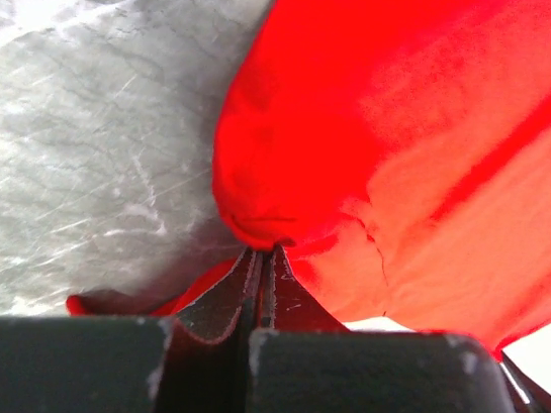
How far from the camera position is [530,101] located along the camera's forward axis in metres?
0.169

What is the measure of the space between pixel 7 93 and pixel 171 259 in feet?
0.324

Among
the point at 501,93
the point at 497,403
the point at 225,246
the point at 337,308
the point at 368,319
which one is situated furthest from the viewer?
the point at 368,319

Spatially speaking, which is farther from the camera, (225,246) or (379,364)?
(225,246)

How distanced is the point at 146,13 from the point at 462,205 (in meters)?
0.177

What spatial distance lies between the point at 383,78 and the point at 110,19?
88 mm

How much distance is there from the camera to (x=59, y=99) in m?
0.116

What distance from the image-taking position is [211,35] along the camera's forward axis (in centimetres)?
11.4

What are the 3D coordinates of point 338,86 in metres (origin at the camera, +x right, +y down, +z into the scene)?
(0.021, -0.041, 0.134)

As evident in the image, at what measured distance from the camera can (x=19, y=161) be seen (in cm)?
12.8

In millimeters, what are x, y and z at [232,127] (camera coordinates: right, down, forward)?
(-15, -27, 136)

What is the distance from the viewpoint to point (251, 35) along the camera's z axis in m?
0.118

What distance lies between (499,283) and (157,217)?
0.970ft

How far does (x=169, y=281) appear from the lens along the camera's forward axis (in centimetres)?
20.1

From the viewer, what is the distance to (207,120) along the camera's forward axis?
13.6cm

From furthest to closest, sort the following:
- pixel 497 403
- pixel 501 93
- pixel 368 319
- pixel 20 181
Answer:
pixel 368 319, pixel 501 93, pixel 20 181, pixel 497 403

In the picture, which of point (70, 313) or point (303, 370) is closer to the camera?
point (303, 370)

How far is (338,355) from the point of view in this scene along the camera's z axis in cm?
3.2

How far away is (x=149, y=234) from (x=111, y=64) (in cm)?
7.9

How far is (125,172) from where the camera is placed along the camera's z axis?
5.63 inches

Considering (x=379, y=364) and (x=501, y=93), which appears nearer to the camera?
(x=379, y=364)

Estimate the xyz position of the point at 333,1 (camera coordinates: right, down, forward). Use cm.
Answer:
(1.7, -6.0, 11.4)

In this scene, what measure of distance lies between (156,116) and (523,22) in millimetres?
134
